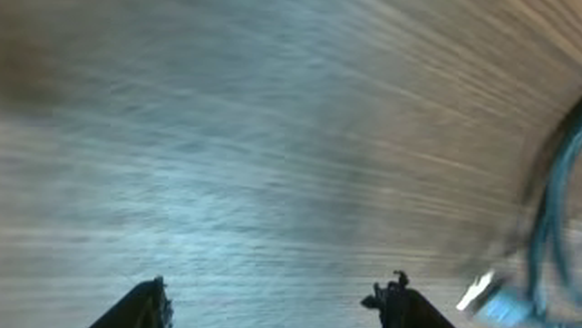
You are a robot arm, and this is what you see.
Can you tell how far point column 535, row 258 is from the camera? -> Its depth is about 26.4 centimeters.
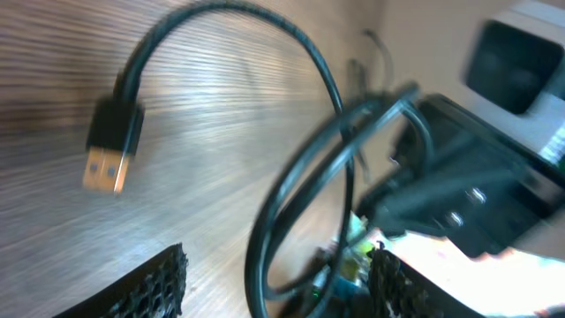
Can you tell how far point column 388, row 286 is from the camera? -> Its depth is about 8.2 centimeters.
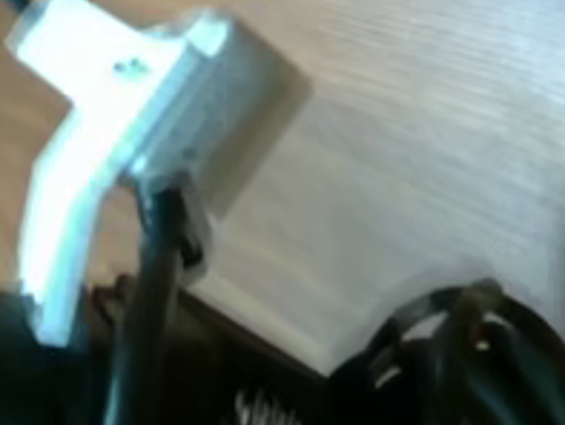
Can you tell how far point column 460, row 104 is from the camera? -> Its depth is about 32.1 centimeters.
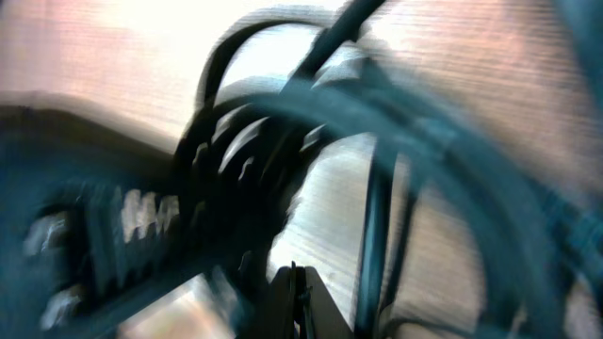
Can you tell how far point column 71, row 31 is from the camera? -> Its depth is about 38.7 centimeters.
